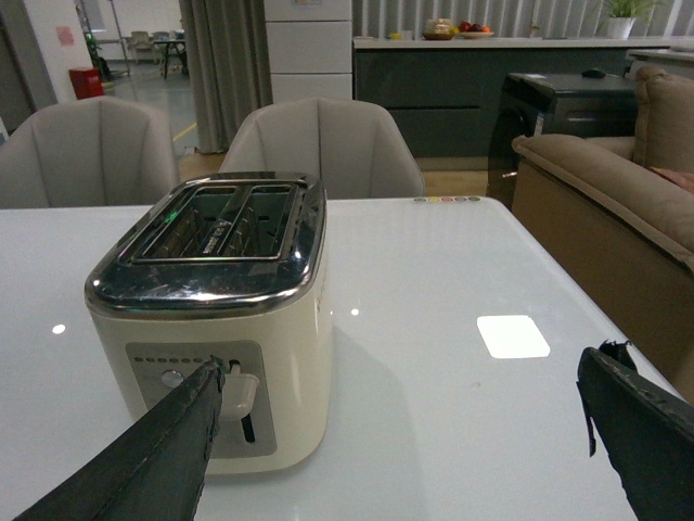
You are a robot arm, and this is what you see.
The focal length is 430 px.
> Is the surface at (x=666, y=94) further away from the camera than the surface at (x=174, y=492)? Write 1 for yes and 0 for no.
1
> Camera distance of the surface at (x=658, y=424)? Roughly is fine.
3 inches.
> Depth reading at the surface at (x=563, y=335)? Roughly is fine.
20 inches.
> Along the viewing direction, how far away is the surface at (x=343, y=160)? Roughly is fine.
41 inches.
> Compare the depth of the surface at (x=439, y=237) and the surface at (x=63, y=139). Which is farther?
The surface at (x=63, y=139).
> Distance of the surface at (x=658, y=424) relative to the surface at (x=563, y=335)? Roughly is fine.
19 inches.
